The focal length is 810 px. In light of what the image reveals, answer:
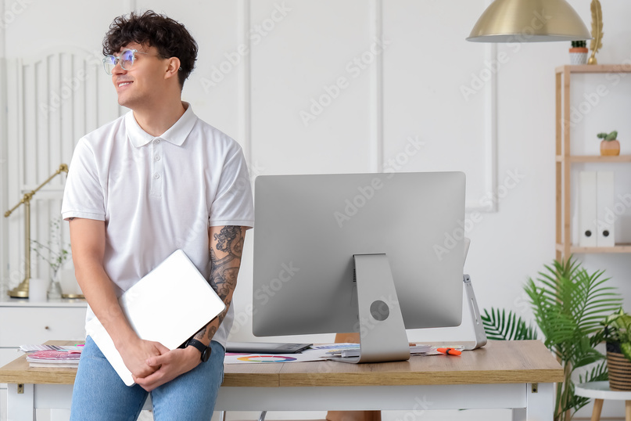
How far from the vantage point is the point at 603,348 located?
3.83 metres

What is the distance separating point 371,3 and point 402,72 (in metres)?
0.35

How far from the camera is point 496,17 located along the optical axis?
2.53m

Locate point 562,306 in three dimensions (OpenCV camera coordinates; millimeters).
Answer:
(1025, 397, 3393)

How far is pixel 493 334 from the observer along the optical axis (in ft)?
11.4

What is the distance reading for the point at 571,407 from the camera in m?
3.50

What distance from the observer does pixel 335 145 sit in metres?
3.80

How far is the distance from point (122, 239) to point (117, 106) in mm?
1984

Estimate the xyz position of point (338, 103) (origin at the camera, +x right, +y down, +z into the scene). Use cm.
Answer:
(11, -50, 379)

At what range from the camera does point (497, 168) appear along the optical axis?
382 cm

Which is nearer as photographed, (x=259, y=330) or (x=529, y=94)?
(x=259, y=330)

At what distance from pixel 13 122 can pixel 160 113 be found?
212 centimetres

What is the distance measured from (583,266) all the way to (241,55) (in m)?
1.89

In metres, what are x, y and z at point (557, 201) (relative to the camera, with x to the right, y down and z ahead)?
(1.12, -0.04, 3.80)

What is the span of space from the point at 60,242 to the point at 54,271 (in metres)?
0.14

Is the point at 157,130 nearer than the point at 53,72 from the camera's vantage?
Yes

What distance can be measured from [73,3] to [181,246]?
229cm

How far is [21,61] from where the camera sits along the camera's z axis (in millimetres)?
3740

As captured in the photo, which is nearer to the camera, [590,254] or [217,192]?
[217,192]

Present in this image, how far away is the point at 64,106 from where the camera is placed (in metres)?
3.76

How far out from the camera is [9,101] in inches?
148
